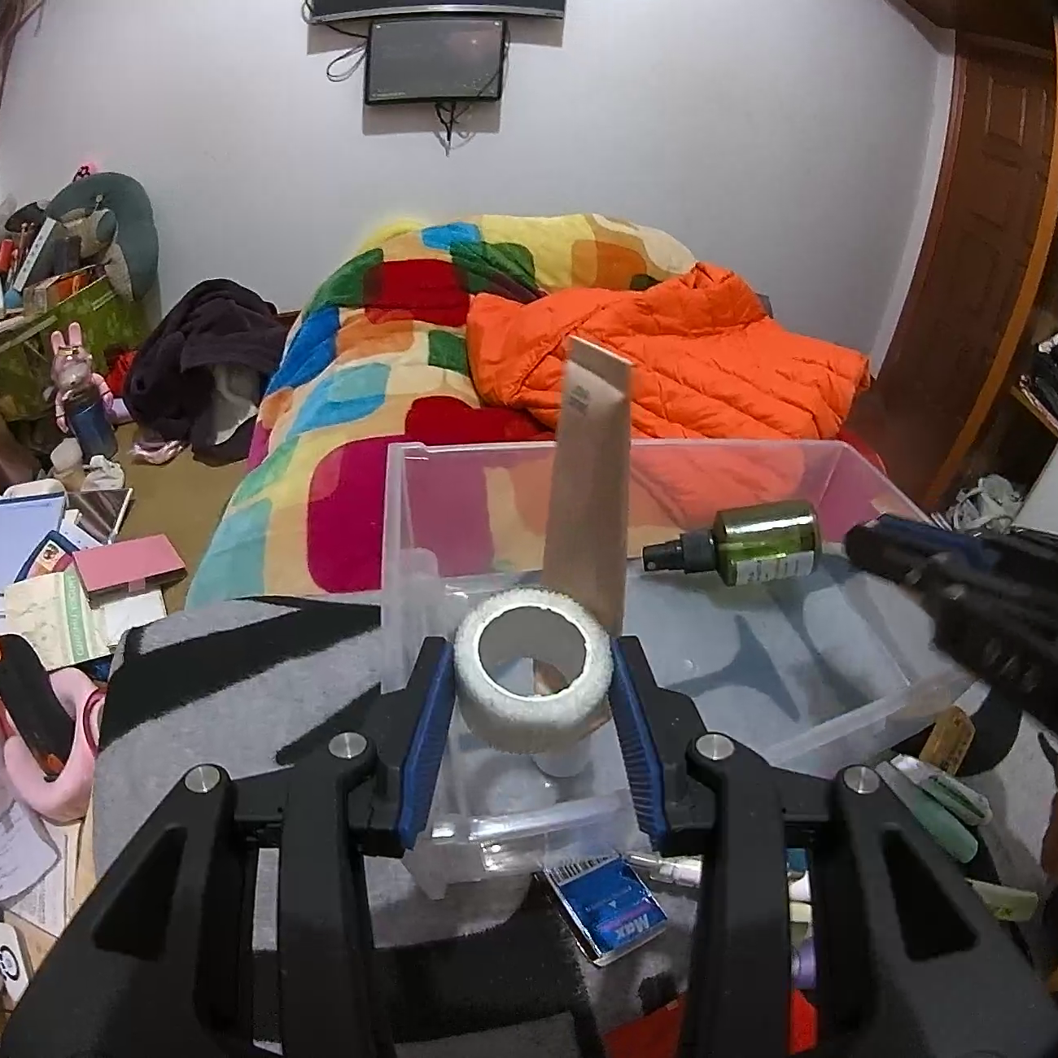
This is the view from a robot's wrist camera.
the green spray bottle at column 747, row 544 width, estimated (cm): 3.9
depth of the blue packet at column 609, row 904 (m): 0.130
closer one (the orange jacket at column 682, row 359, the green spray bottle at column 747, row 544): green spray bottle
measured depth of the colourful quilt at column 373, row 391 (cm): 54.8
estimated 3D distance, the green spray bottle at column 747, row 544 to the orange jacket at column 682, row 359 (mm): 342
